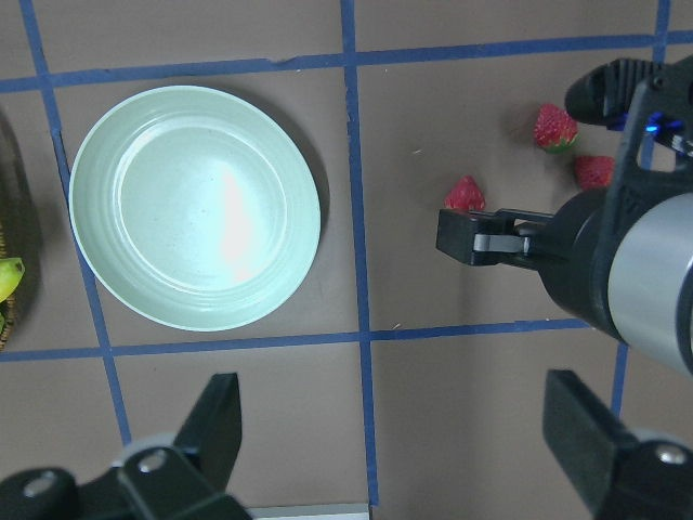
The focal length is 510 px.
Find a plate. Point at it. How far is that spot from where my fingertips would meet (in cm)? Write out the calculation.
Where the fingertips would meet: pixel (391, 381), depth ~ 15.9 cm
Plate: pixel (195, 207), depth ~ 42.0 cm
Forward = object depth - fingertip depth = 42.0 - 15.9 = 26.1 cm
Right of the fingertips ~ -14.4 cm
Down from the fingertips ~ -8.1 cm
Distance = sqrt(forward**2 + right**2 + down**2) = sqrt(26.1**2 + (-14.4)**2 + (-8.1)**2) = 30.9 cm
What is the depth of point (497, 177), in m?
0.419
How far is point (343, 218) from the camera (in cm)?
42.9
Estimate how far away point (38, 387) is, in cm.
48.0
